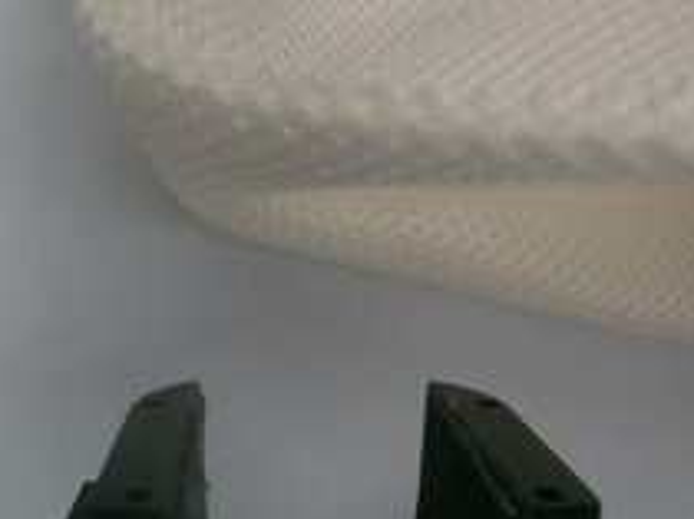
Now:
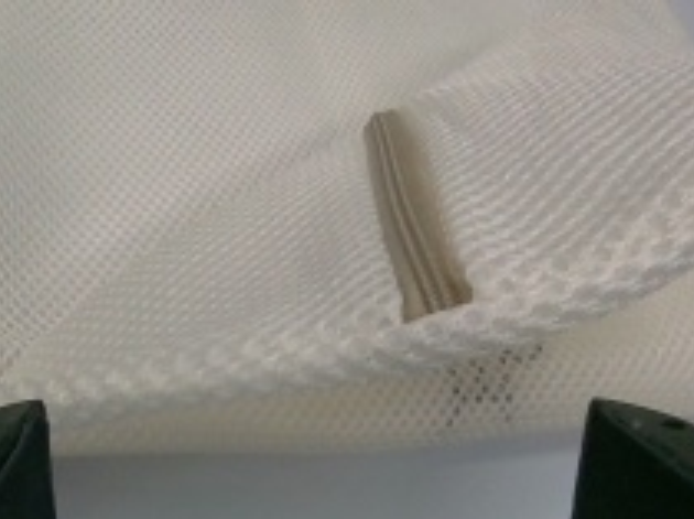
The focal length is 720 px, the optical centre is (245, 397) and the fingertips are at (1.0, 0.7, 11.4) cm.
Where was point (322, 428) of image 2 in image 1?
[603, 288]
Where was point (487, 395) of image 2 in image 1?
out of view
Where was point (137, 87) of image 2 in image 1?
out of view
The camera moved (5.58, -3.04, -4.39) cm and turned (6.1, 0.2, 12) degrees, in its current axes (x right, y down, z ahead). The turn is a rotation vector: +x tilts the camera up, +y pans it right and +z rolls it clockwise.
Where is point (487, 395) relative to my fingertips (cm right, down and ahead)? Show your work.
Same point in image 1: out of view, so can't triangulate
Depth ~ 21.9 cm
Right of the camera = (x - centre x) * depth / focal length = (487 - 245) * 21.9 / 720 = 7.4 cm
Down from the camera = (y - centre y) * depth / focal length = (395 - 397) * 21.9 / 720 = -0.1 cm
From the fingertips = (right, down, depth) - fingertips = (7.4, -0.1, 21.9) - (1.0, 0.7, 11.4) = (6.4, -0.8, 10.5) cm
Between the fingers? no
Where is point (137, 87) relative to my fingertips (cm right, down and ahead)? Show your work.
Same point in image 1: out of view, so can't triangulate
Depth ~ 26.5 cm
Right of the camera = (x - centre x) * depth / focal length = (137 - 245) * 26.5 / 720 = -4.0 cm
Down from the camera = (y - centre y) * depth / focal length = (87 - 397) * 26.5 / 720 = -11.4 cm
From the fingertips = (right, down, depth) - fingertips = (-4.0, -11.4, 26.5) - (1.0, 0.7, 11.4) = (-5.0, -12.1, 15.1) cm
Between the fingers? no
